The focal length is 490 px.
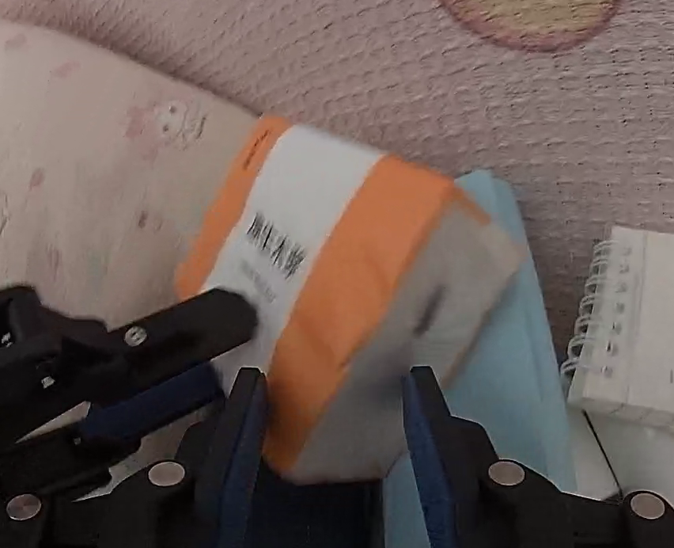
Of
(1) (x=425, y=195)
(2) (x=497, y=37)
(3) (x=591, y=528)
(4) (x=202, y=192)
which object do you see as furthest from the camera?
(4) (x=202, y=192)

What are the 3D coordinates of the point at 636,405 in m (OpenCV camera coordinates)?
(0.090, 0.041, 0.123)

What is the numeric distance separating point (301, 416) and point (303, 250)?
0.041 m

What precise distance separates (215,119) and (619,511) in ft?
0.690

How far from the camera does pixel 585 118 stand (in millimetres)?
144

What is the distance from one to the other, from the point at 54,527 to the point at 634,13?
0.190 metres

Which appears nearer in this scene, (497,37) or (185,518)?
(185,518)

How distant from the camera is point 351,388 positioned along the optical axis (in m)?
0.113

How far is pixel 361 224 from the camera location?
11.2 centimetres

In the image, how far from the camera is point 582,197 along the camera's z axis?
0.163 m

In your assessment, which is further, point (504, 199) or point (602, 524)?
point (504, 199)

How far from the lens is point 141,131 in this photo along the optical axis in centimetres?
19.8

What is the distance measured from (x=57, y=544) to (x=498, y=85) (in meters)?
0.178

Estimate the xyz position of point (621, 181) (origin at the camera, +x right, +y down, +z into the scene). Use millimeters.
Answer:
(101, -31, 150)

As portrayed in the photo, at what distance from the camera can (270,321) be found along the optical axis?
12.4 centimetres

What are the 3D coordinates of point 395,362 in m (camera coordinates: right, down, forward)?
(0.014, 0.021, 0.117)

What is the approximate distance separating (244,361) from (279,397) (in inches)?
0.63

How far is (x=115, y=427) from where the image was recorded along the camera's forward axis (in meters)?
0.122

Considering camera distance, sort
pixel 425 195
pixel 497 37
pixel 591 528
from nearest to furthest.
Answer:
pixel 591 528
pixel 425 195
pixel 497 37

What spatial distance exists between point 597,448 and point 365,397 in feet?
0.292

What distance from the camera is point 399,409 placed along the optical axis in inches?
4.98

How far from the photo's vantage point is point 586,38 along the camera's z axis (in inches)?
4.96

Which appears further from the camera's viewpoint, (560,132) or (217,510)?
(560,132)
